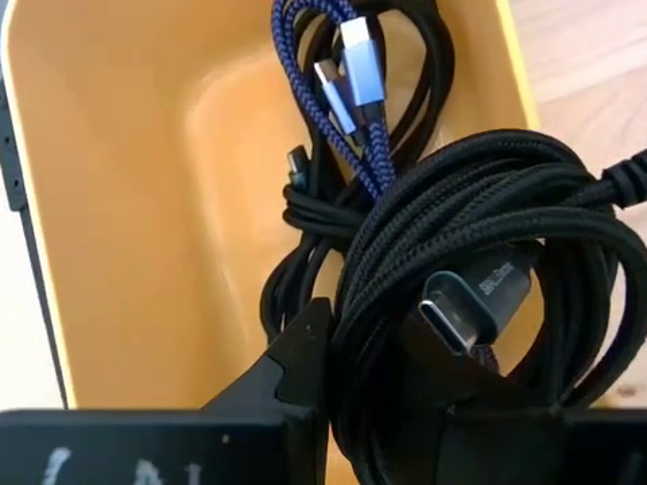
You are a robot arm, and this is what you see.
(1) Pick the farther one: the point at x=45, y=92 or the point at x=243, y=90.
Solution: The point at x=243, y=90
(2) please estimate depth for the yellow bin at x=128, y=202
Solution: Around 161 mm
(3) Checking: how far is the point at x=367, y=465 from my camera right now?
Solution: Around 88 mm
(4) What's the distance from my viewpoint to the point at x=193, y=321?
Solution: Around 178 mm
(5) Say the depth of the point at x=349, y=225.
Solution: Around 150 mm
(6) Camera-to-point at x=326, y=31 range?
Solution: Around 149 mm
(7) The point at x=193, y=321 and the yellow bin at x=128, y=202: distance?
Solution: Around 54 mm
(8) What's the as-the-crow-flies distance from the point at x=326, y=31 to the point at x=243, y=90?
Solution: Around 55 mm
